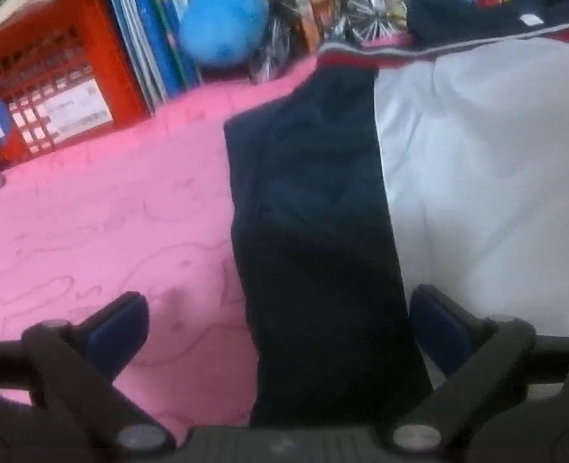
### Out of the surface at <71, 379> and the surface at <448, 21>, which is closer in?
surface at <71, 379>

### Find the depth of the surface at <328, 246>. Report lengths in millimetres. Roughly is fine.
159

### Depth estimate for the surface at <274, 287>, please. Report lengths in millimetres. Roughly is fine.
155

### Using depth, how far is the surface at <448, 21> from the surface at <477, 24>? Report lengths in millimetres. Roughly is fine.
22

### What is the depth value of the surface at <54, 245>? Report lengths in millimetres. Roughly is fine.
269

